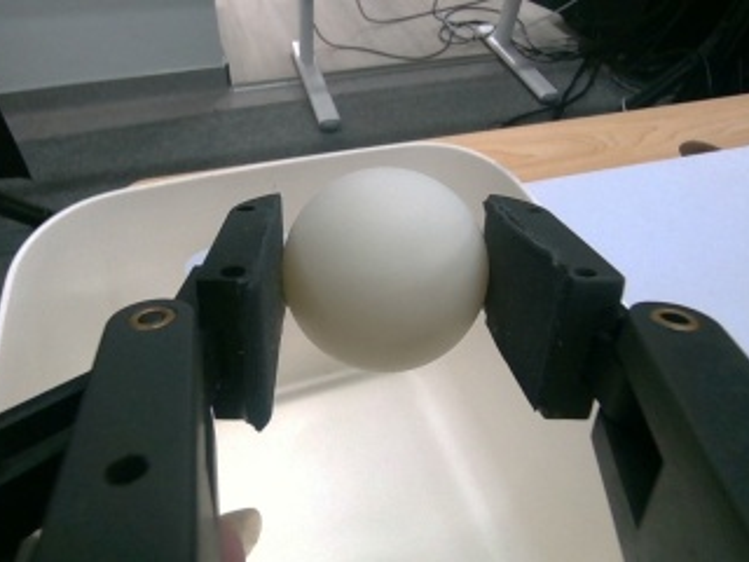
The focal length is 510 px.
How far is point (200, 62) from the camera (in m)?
1.68
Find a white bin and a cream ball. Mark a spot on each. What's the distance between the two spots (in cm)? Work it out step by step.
White bin: at (92, 247), depth ≈ 18.9 cm
Cream ball: at (387, 268), depth ≈ 10.4 cm
Gap across the image ≈ 10.4 cm
Depth gap = 18.9 - 10.4 = 8.5 cm
Straight-line distance = √(gap across the image² + depth gap²) = √(10.4² + 8.5²) = 13.4 cm
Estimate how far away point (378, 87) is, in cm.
180.7
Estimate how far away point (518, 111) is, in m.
1.76
